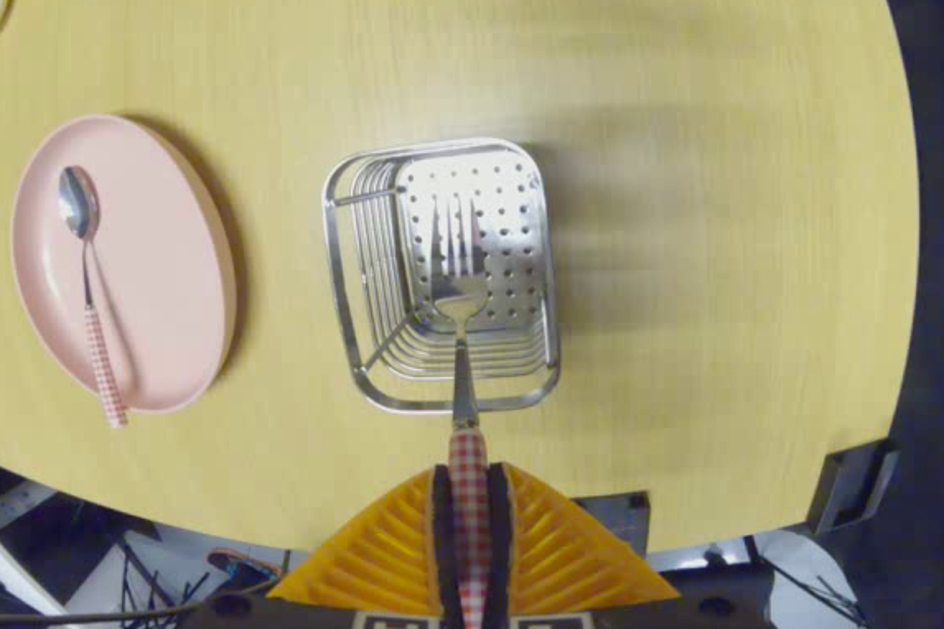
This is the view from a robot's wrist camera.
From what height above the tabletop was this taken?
~270 millimetres.
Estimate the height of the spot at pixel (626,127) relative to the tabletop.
~0 millimetres.
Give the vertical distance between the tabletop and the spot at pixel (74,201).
~18 millimetres.
